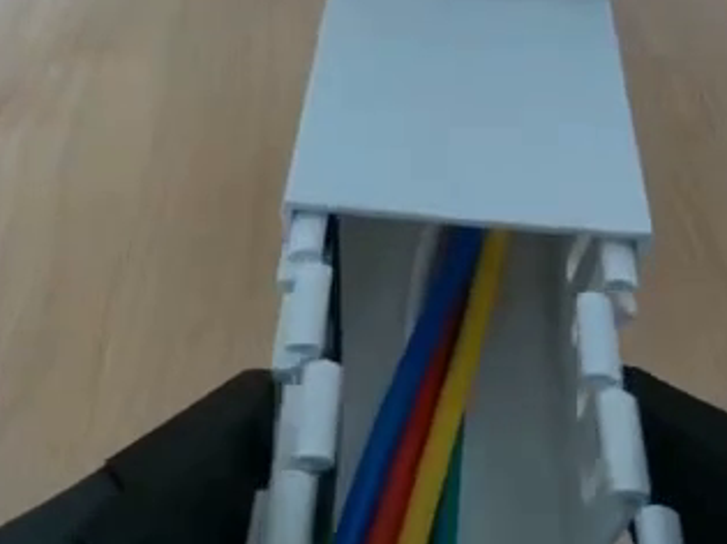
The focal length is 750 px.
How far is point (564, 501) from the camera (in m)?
0.121
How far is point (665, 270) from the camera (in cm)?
15.7
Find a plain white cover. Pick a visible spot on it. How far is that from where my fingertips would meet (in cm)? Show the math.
Where the fingertips would meet: at (448, 403), depth: about 11.0 cm
Plain white cover: at (469, 81), depth: about 11.7 cm
Ahead = object depth - fingertip depth = 11.7 - 11.0 = 0.7 cm
Right of the fingertips: about 0.4 cm
Down from the fingertips: about -4.9 cm
Distance = sqrt(ahead^2 + right^2 + down^2) = sqrt(0.7^2 + 0.4^2 + (-4.9)^2) = 5.0 cm
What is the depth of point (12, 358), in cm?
13.6
